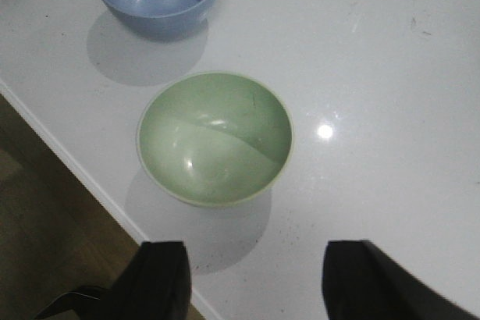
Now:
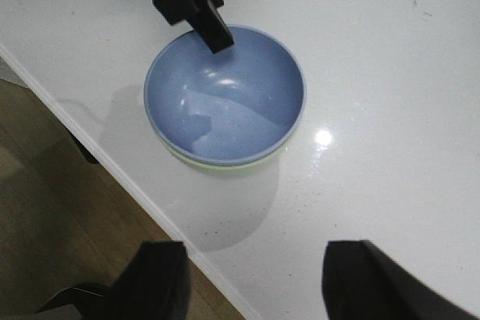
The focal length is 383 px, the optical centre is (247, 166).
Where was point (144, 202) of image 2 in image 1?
[135, 241]
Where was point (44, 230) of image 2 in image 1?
[43, 232]
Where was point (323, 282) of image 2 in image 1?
on the gripper
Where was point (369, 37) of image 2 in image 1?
[366, 61]
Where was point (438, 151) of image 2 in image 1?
[434, 184]
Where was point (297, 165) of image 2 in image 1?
[291, 201]
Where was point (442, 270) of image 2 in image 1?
hidden
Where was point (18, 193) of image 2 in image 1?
[17, 196]
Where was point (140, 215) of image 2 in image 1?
hidden
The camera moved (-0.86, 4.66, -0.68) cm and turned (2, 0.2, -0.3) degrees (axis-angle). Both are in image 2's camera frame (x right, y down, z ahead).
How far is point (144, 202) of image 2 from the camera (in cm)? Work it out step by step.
Match in image 1: (135, 241)
Lens distortion: small
Without the rotation = (135, 241) rotated by (-2, -0.2, 0.3) degrees = (132, 254)
Shift in y = 254 − 202 = 52 px
Pixels from centre = 254 − 166 = 88 px
Depth = (focal length × move down − pixels from centre × move ahead) / shift = (383 × 4.66 − 88 × (-0.68)) / 52 = (1784.78 − (-59.84)) / 52 = 1844.62 / 52 = 35.5 cm
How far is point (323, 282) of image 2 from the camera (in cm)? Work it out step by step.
Match in image 1: it moves with the camera, so can't triangulate
Estimated depth ≈ 10.9 cm
